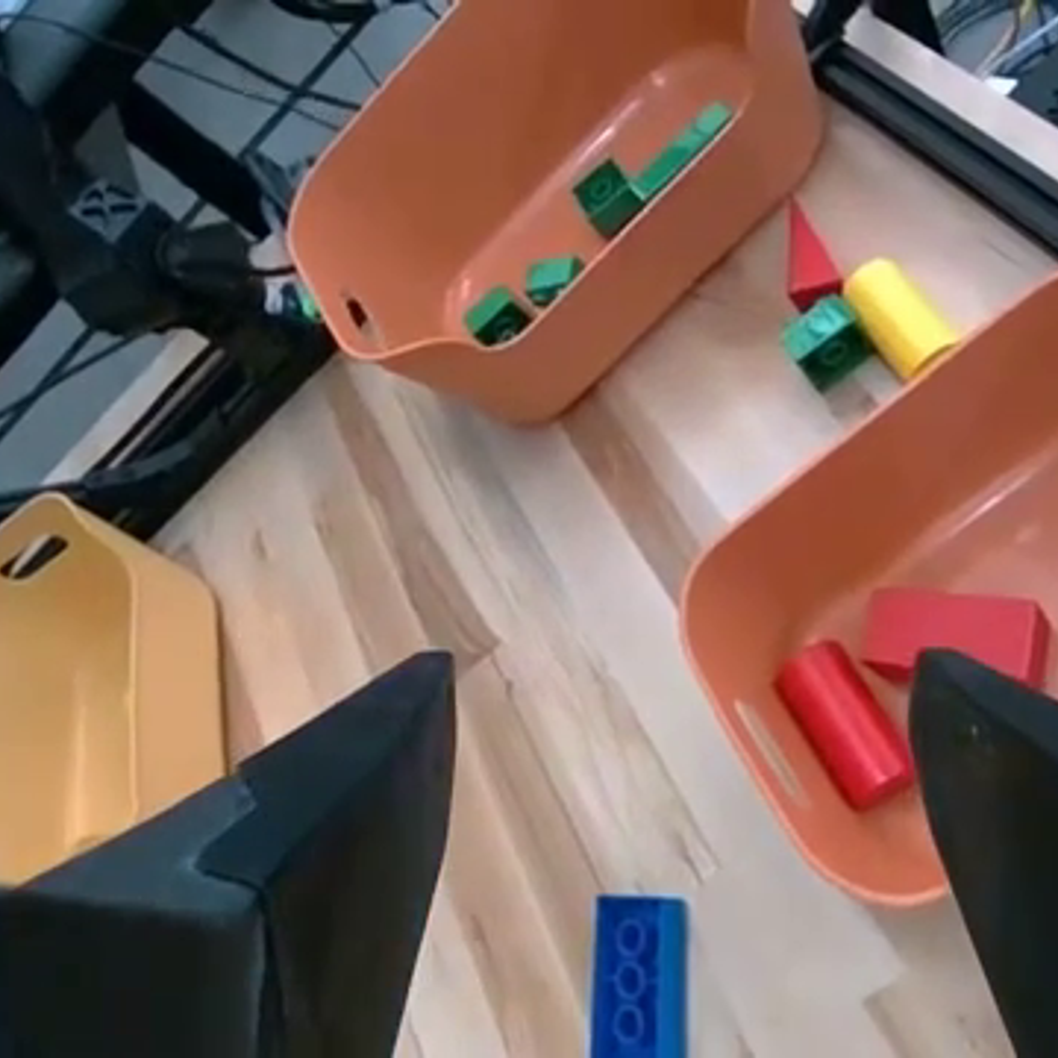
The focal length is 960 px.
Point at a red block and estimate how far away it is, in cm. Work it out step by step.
Location: (988, 627)
Endpoints: (866, 633), (1048, 640)
Apparent size = √((1048 − 866)² + (640 − 633)²) = 182 px
True size ≈ 6.3 cm
Distance = focal length × true size ÷ apparent size = 960 × 6.3 ÷ 182 = 33.2 cm
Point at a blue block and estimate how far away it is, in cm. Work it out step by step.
Location: (642, 921)
Endpoints: (595, 977), (683, 977)
Apparent size = 683 − 595 = 88 px
True size ≈ 3.6 cm
Distance = focal length × true size ÷ apparent size = 960 × 3.6 ÷ 88 = 39.3 cm
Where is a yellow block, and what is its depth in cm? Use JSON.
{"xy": [909, 333], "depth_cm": 40.6}
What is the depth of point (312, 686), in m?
0.574
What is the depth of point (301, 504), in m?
0.643
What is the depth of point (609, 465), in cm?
50.6
